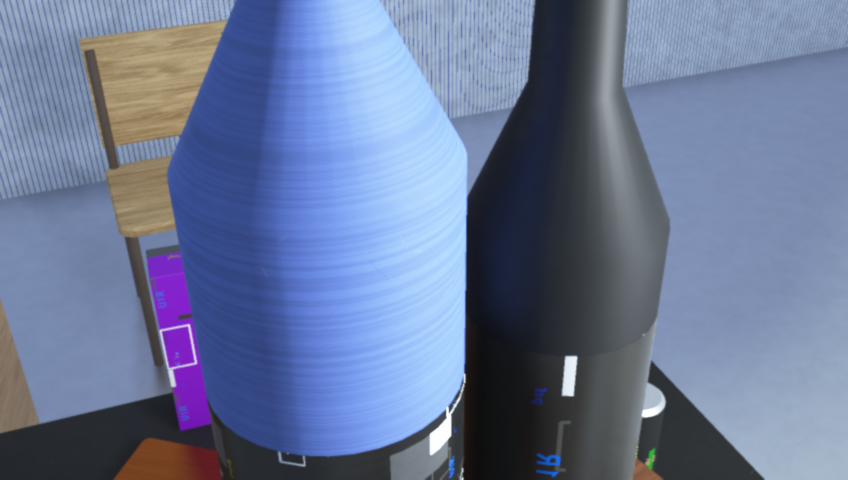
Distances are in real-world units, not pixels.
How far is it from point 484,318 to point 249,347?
102mm

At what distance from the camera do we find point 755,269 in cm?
293.5

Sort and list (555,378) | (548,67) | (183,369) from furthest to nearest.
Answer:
(183,369)
(555,378)
(548,67)

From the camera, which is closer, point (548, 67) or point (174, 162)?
point (174, 162)

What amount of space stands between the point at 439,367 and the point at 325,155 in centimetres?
8.1

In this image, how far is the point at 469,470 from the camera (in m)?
0.369

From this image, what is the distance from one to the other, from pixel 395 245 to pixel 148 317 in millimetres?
2352

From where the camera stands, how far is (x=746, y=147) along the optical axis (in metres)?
3.751

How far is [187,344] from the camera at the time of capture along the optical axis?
3.138 ft

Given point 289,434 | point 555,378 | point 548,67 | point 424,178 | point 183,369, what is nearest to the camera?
point 424,178

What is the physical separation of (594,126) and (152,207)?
7.406 ft

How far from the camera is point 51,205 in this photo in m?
3.386

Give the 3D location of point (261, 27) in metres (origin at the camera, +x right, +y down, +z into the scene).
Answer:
(-0.041, -0.054, 0.223)

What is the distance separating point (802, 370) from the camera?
2.485 m

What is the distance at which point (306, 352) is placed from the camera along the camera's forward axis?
0.244 m

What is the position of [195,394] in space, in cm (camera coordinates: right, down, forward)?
(-25.7, 17.4, 99.2)

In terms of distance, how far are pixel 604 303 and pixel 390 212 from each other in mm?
104

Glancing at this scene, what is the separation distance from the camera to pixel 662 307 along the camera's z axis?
2756 mm

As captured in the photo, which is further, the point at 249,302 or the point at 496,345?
the point at 496,345

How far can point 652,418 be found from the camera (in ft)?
2.743

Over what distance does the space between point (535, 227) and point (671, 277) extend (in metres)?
2.724

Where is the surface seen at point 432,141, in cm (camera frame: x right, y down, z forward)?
(0.2, -2.7, 24.1)
